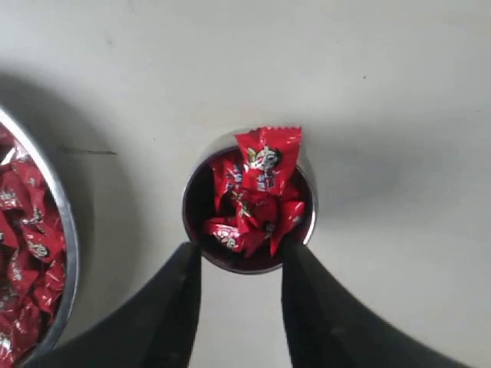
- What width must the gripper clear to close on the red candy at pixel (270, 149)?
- ~0.023 meters.
